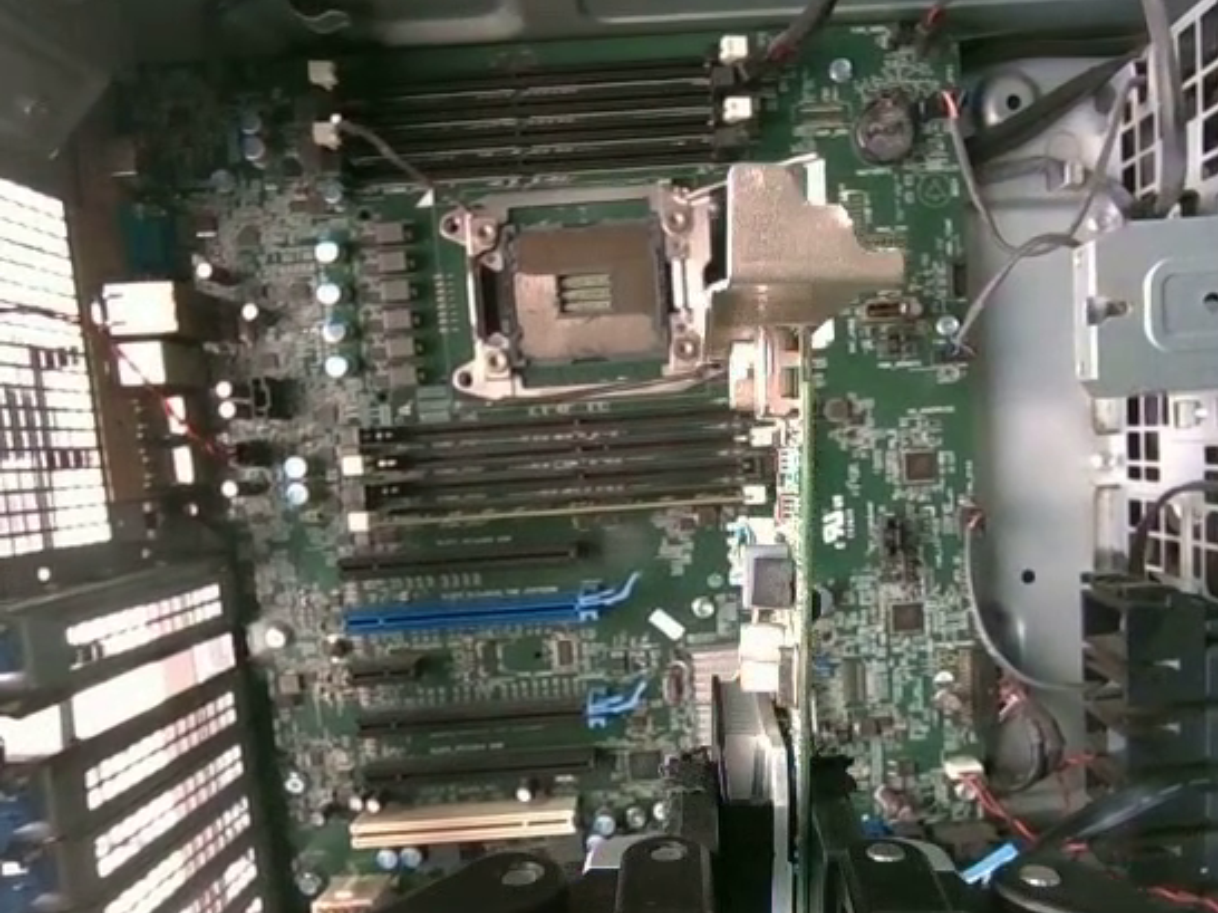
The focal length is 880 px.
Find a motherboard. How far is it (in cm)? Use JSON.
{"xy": [592, 387], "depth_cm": 33.1}
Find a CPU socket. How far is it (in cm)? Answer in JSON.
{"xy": [583, 277], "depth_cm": 32.6}
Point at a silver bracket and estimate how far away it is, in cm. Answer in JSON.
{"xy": [1187, 304], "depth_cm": 25.4}
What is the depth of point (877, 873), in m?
0.10
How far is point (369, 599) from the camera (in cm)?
33.8
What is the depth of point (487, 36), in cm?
31.7
